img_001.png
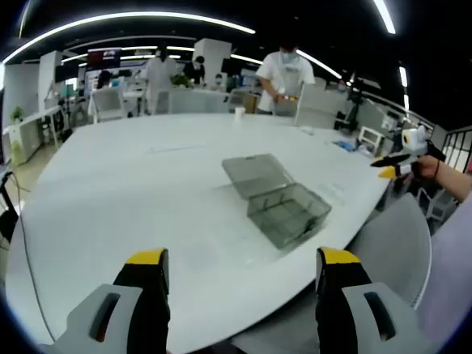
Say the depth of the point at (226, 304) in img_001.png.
19.3 centimeters
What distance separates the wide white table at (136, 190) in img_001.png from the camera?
36.9 centimeters
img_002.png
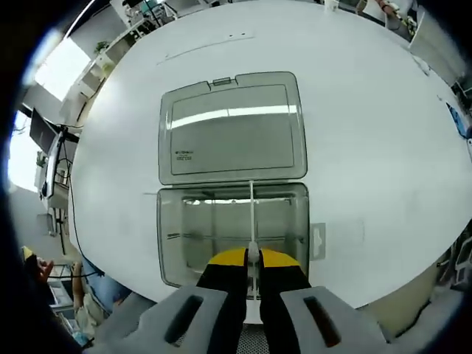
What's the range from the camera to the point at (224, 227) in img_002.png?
18.5 centimeters
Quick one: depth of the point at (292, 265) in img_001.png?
26.3 centimeters
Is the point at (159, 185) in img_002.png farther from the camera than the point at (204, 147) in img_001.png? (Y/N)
N
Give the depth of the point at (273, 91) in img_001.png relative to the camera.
154.3 centimeters
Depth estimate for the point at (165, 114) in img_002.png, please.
16.2 centimeters
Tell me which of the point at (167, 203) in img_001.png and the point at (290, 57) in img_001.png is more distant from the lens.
The point at (290, 57) in img_001.png
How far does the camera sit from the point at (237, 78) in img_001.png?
370.1 centimeters
